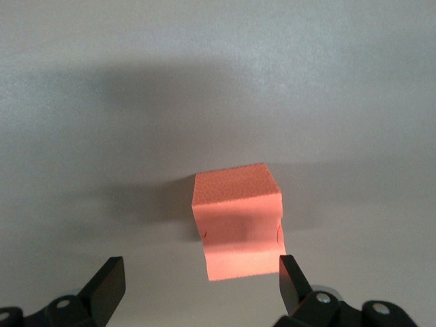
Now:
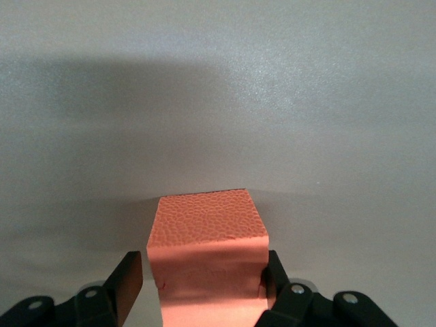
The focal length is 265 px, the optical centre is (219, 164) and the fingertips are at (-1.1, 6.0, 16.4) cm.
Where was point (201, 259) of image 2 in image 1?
[231, 213]
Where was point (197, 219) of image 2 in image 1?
[227, 186]
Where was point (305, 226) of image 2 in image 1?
[312, 189]
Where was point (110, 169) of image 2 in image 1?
[151, 157]
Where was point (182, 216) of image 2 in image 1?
[215, 185]
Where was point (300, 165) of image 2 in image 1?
[300, 138]
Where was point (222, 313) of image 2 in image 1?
[250, 255]
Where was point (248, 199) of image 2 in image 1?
[265, 170]
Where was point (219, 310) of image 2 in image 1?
[247, 253]
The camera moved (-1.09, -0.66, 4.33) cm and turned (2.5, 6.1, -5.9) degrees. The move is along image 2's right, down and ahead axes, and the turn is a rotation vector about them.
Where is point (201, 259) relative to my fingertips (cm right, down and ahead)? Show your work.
Match in image 1: (231, 213)
Lens distortion: small
With the camera's turn undone = (231, 213) rotated by (-2.5, -6.1, 5.9) degrees = (197, 225)
Disparity in y = 225 − 259 = -34 px
Pixels from centre = 225 − 164 = 61 px
Depth = (focal length × move down − pixels from centre × move ahead) / disparity = (265 × (-0.66) − 61 × 4.33) / (-34) = (-174.9 − 264.13) / (-34) = -439.03 / (-34) = 12.9 cm
Right of the camera = (x − centre x) × depth / focal length = (201 − 219) × 12.9 / 265 = -0.9 cm
Down from the camera = (y − centre y) × depth / focal length = (259 − 164) × 12.9 / 265 = 4.6 cm
Offset = (right, down, depth) − fingertips = (-0.9, 4.6, 12.9) − (-1.1, 6.0, 16.4) = (0.2, -1.4, -3.5) cm
Would closing now pinch that exact spot? maybe
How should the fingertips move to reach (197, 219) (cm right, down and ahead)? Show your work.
Match in image 1: (227, 186)
Lens distortion: small
With the camera's turn undone = (227, 186) rotated by (-2.5, -6.1, 5.9) degrees = (196, 197)
Disparity in y = 197 − 219 = -22 px
Pixels from centre = 197 − 164 = 33 px
Depth = (focal length × move down − pixels from centre × move ahead) / disparity = (265 × (-0.66) − 33 × 4.33) / (-22) = (-174.9 − 142.89) / (-22) = -317.79 / (-22) = 14.4 cm
Right of the camera = (x − centre x) × depth / focal length = (197 − 219) × 14.4 / 265 = -1.2 cm
Down from the camera = (y − centre y) × depth / focal length = (219 − 164) × 14.4 / 265 = 3.0 cm
Offset = (right, down, depth) − fingertips = (-1.2, 3.0, 14.4) − (-1.1, 6.0, 16.4) = (-0.1, -3.0, -2.0) cm
Would closing now pinch that exact spot? no
